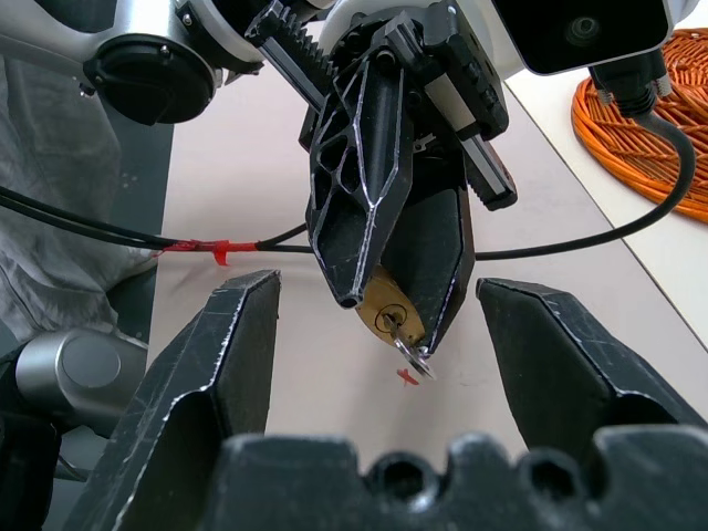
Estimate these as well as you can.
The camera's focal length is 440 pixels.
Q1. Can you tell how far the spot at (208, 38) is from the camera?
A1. roughly 23 centimeters

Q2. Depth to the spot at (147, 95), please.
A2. roughly 24 centimeters

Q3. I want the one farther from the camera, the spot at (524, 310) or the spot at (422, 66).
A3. the spot at (422, 66)

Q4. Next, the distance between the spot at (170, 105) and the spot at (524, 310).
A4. roughly 24 centimeters

